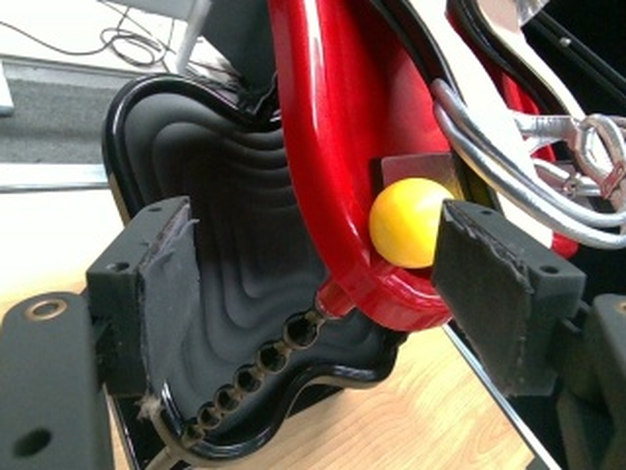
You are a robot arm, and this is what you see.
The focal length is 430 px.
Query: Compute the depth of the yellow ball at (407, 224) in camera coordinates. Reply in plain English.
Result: The picture puts the yellow ball at (407, 224) at a depth of 5.7 inches.
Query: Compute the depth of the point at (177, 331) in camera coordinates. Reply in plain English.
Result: The picture puts the point at (177, 331) at a depth of 3.7 inches.
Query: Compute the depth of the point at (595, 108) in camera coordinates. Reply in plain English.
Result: The picture puts the point at (595, 108) at a depth of 41.2 inches.
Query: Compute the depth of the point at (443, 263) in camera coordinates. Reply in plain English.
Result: The picture puts the point at (443, 263) at a depth of 4.1 inches.
